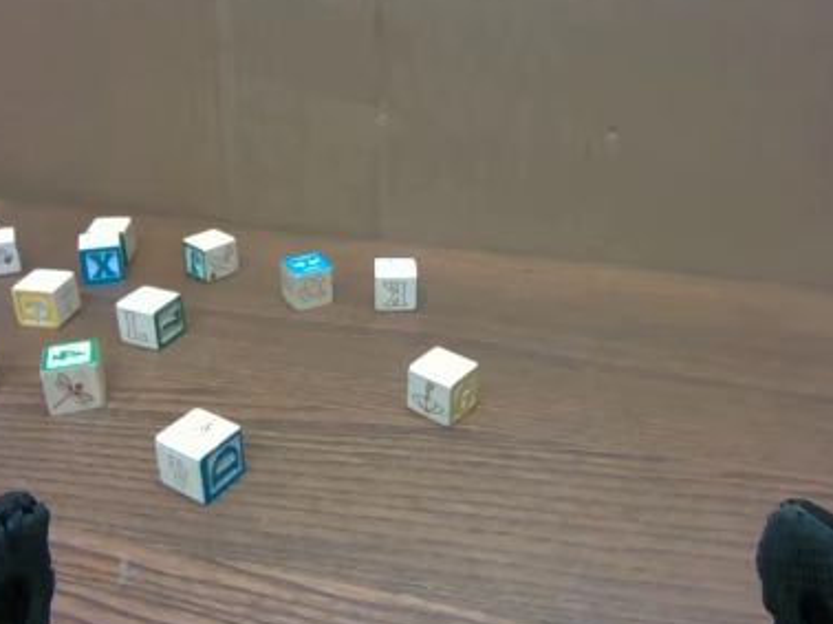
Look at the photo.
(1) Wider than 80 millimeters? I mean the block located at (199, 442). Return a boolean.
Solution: False
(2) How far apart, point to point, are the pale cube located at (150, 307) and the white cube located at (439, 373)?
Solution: Estimated: 200 millimeters.
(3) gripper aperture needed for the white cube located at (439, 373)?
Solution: Best guess: 39 millimeters.
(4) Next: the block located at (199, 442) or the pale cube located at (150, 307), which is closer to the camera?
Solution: The block.
